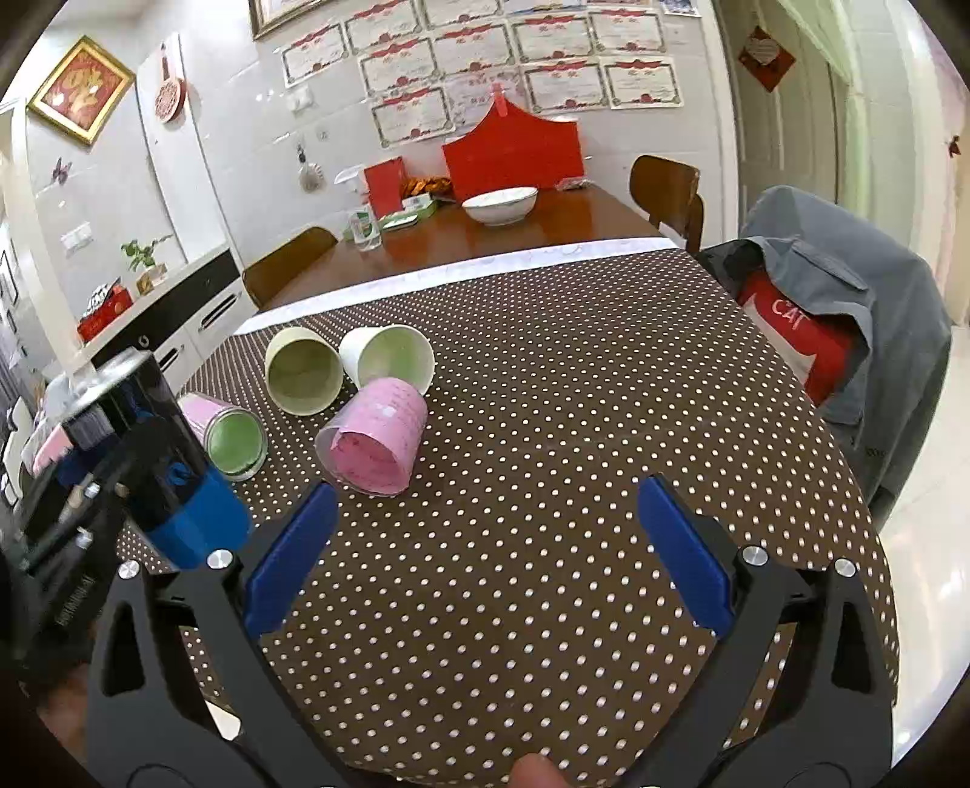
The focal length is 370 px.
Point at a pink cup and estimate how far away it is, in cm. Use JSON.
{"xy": [368, 444], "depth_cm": 22.8}
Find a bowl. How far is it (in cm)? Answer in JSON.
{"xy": [503, 206], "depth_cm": 72.3}
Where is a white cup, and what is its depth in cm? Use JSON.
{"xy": [392, 351], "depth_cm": 32.7}
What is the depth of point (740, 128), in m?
1.475
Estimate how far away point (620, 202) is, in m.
0.775
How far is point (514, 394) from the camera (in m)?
0.314
